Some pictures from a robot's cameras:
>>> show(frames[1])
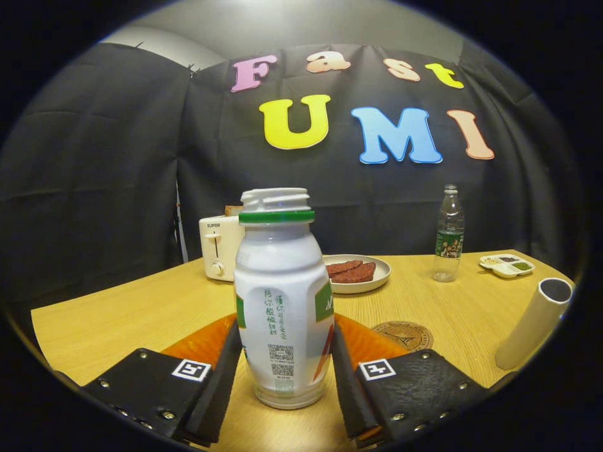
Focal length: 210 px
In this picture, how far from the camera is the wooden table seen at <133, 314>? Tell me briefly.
0.208 m from the camera.
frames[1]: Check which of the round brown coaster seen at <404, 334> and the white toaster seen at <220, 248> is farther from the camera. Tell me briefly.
Farther: the white toaster
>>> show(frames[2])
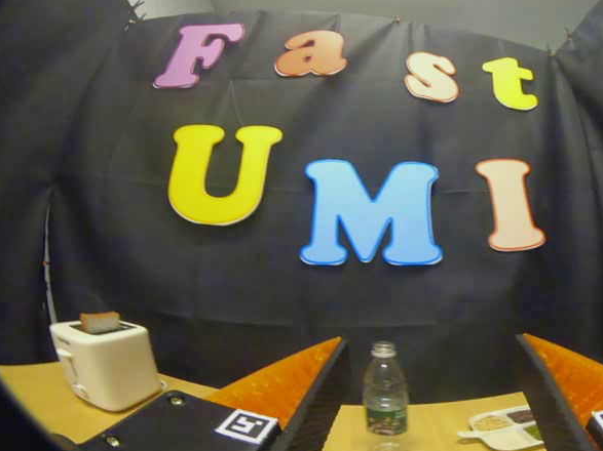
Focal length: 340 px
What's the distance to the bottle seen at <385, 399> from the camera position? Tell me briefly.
Somewhere near 0.385 m.
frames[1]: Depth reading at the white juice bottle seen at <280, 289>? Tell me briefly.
It's roughly 0.087 m from the lens.
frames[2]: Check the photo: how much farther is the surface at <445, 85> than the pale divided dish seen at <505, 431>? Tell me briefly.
The surface at <445, 85> sits 0.533 m further back.
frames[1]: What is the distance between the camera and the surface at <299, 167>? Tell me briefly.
0.739 m, roughly.
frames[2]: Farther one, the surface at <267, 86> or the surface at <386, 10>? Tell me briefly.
The surface at <386, 10>, I'd say.
